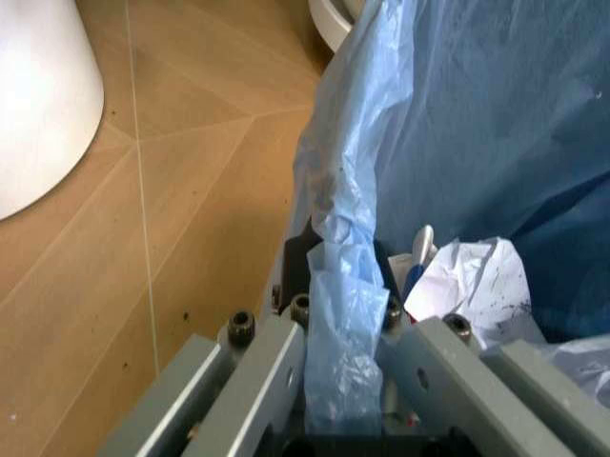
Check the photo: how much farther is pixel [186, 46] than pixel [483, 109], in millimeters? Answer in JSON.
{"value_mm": 448}
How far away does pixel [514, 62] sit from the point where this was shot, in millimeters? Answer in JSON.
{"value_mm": 158}
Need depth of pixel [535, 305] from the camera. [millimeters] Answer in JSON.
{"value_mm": 204}
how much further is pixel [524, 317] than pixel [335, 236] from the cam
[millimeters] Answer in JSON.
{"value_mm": 110}
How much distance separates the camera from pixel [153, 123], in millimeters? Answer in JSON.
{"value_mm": 534}
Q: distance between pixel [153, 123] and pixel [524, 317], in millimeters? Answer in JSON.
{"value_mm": 555}
